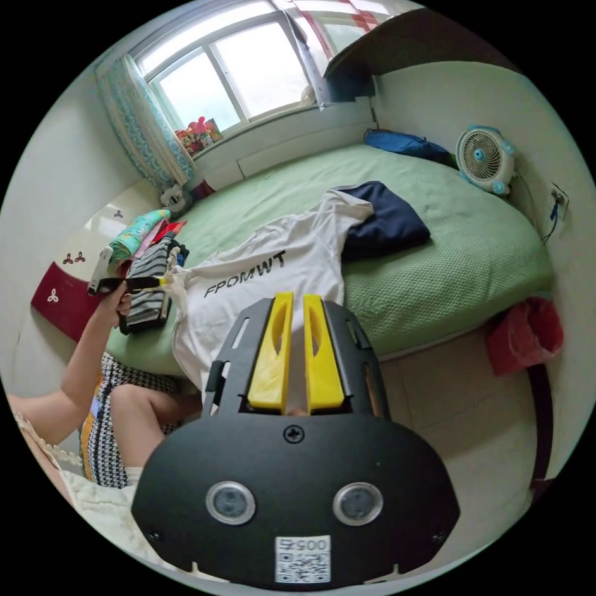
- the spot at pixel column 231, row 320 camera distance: 389 mm
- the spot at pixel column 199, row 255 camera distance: 661 mm
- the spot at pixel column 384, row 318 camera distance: 295 mm
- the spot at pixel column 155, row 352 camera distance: 472 mm
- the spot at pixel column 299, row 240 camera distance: 447 mm
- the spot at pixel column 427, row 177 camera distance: 471 mm
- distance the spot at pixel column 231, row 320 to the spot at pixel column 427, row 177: 824 mm
